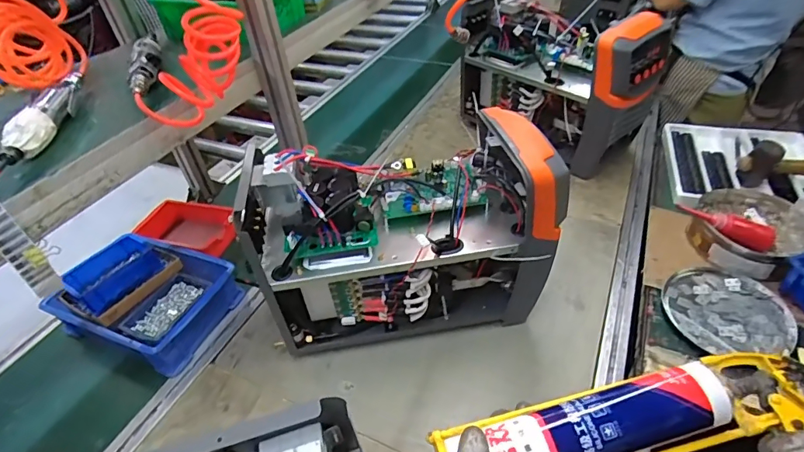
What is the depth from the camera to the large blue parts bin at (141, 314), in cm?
83.5
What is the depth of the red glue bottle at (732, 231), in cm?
81.7
